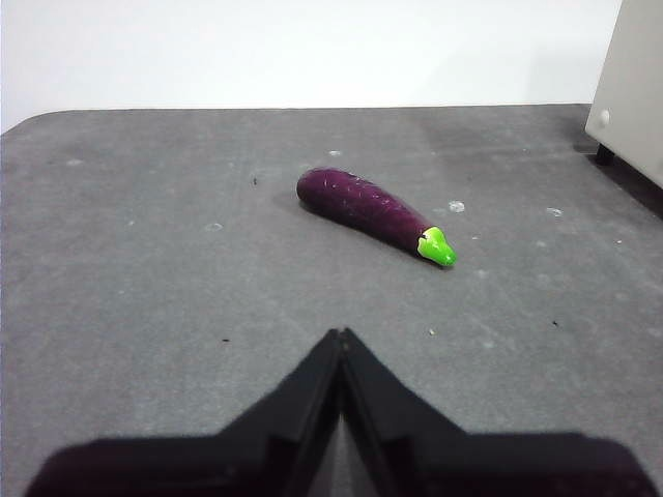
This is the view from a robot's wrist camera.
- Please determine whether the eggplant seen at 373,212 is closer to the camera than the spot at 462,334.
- No.
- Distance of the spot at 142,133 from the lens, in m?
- 0.64 m.
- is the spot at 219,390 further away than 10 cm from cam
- Yes.
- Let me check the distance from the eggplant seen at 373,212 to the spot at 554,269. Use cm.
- 15 cm.
